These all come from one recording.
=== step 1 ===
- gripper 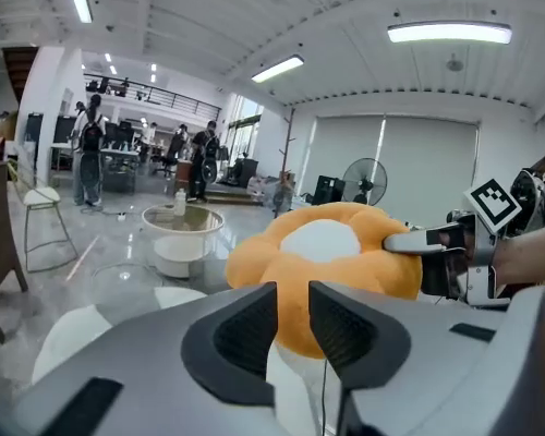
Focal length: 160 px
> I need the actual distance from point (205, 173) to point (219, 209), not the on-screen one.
approx 0.73 meters
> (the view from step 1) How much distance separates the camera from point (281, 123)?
I'd estimate 4.38 meters.
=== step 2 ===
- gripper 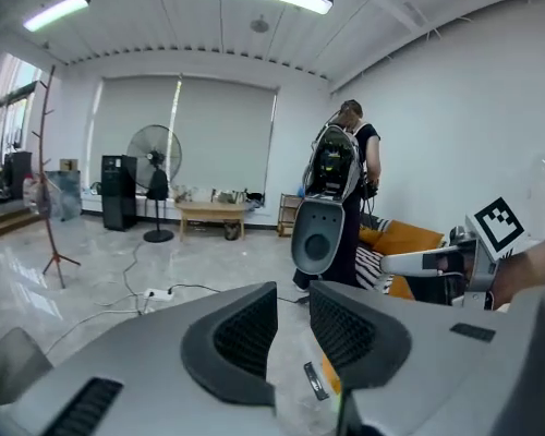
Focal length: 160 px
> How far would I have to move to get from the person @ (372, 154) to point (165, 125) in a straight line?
Looks like 3.14 meters.
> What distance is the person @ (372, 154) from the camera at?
Somewhere near 0.85 meters.
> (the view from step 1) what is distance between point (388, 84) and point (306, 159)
Best guess: 2.51 meters.
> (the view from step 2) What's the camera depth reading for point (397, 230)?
Approximately 1.26 meters.
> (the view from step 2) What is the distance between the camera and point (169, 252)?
The depth is 1.77 meters.
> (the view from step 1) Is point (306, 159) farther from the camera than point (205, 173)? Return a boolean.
True
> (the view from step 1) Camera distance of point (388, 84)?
Close to 1.88 meters.
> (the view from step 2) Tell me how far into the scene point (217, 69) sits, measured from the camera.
Roughly 2.08 meters from the viewpoint.
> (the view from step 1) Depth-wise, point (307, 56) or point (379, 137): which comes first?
Point (307, 56) sits closer.
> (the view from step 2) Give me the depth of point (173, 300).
That's 1.10 meters.
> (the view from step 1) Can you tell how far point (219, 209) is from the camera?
Depth: 3.15 meters.
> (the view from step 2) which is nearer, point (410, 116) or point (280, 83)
point (410, 116)
